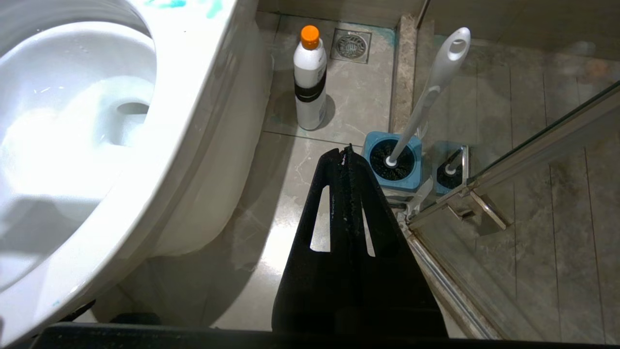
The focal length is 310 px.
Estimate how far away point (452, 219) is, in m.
0.45
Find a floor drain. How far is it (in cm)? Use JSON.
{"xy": [351, 45], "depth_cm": 84.2}
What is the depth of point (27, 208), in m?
0.41
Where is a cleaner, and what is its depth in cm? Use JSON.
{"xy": [310, 78], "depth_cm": 56.7}
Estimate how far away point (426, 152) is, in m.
0.55
